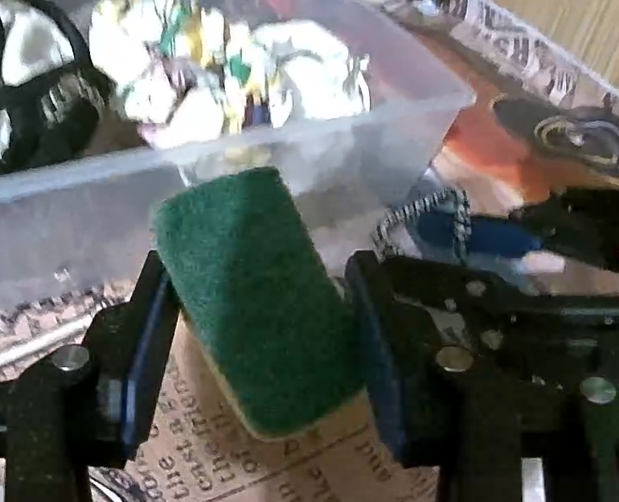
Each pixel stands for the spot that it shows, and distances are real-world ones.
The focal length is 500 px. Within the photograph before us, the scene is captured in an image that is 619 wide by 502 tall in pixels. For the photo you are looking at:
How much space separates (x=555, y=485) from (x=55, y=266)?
165mm

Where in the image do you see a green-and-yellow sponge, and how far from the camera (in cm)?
(256,297), 10.4 cm

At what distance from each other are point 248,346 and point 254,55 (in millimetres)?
145

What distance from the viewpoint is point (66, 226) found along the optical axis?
14.9cm

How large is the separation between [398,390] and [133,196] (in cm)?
11.0

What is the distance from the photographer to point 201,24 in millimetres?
186

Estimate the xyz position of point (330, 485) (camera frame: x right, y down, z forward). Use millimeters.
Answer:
(9, 85, 163)

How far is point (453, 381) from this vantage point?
0.260ft

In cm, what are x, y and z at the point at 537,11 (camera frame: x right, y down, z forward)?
(22.6, -21.5, 39.7)

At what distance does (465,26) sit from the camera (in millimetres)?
453

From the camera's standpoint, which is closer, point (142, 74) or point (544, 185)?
point (142, 74)

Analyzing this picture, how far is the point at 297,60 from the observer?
0.686 feet

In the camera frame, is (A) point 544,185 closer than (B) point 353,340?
No

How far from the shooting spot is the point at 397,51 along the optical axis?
9.69 inches

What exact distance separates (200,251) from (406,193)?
0.576 feet

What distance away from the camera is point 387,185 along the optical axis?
0.243 m

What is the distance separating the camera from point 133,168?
0.470 ft

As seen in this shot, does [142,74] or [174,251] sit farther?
[142,74]
